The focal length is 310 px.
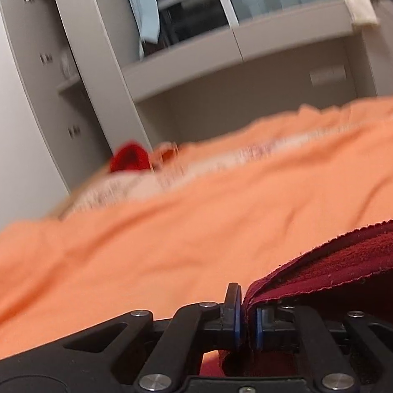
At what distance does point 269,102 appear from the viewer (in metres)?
2.126

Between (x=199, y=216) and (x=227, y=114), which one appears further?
(x=227, y=114)

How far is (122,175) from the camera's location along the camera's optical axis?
95.5cm

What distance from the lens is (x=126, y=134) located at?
190.7 cm

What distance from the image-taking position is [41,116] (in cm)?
178.8

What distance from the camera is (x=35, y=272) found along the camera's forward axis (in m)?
0.458

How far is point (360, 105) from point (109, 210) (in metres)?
0.924

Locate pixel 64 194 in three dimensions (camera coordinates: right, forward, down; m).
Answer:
(-0.853, 1.886, -0.025)

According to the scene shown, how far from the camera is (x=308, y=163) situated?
462 mm

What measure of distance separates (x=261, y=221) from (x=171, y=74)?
1.522 m

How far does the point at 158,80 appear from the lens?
1729 mm

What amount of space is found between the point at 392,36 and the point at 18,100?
2.166 meters

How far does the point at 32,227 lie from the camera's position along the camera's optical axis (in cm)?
61.9

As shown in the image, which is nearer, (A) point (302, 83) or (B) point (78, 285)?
(B) point (78, 285)

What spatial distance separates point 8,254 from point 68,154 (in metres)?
1.608

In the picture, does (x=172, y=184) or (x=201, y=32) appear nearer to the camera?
(x=172, y=184)

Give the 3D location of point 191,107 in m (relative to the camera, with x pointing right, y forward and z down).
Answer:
(-0.052, 2.270, -0.660)

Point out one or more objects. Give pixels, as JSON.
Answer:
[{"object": "window ledge", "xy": [244, 42]}]
